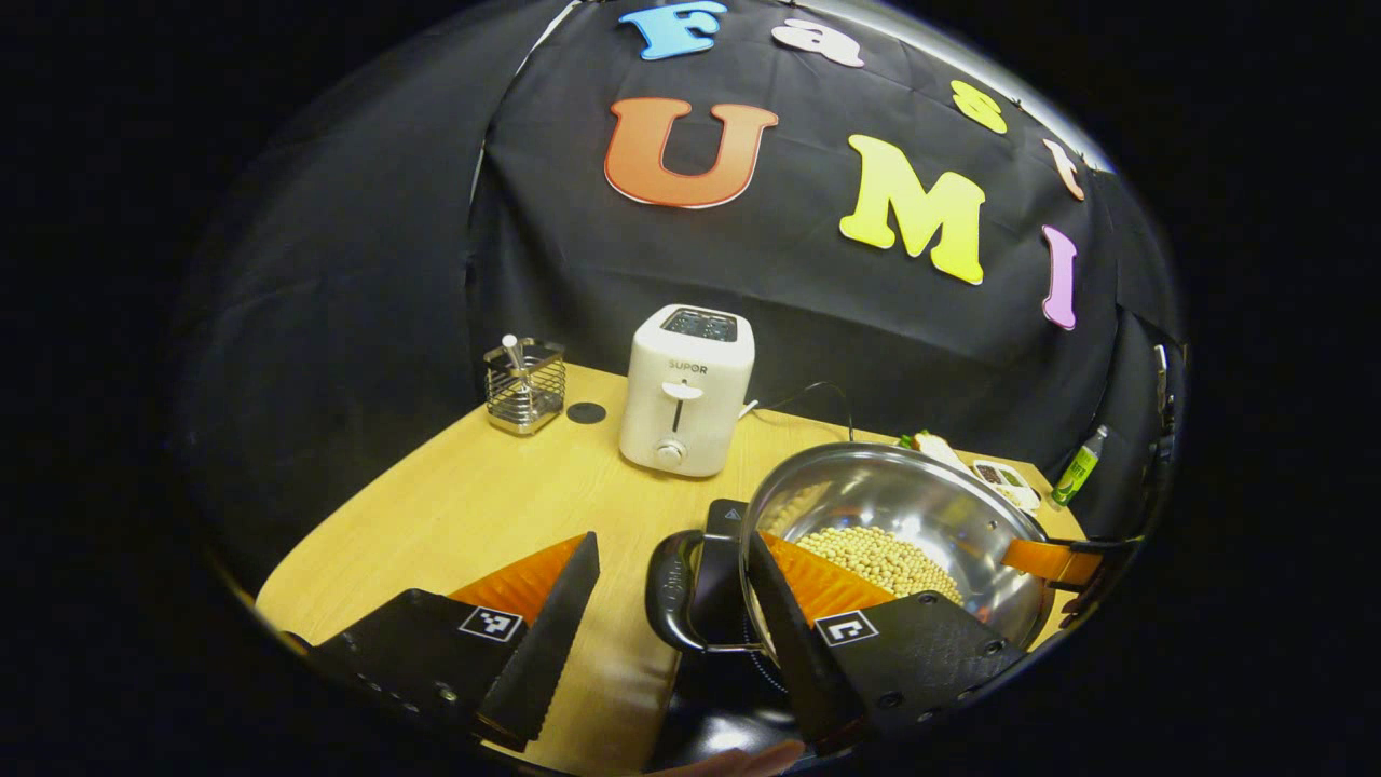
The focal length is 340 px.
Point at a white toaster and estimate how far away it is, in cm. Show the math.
Pixel: (693, 343)
Endpoints: (628, 378), (744, 401)
Span in the image = sqrt((744 - 628)^2 + (401 - 378)^2) = 118 px
Real span ≈ 11.2 cm
Depth = focal length * real span / span in the image = 340 * 11.2 / 118 = 32.3 cm
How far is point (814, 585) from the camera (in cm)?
9.4
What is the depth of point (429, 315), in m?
0.511
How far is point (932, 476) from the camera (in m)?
0.225
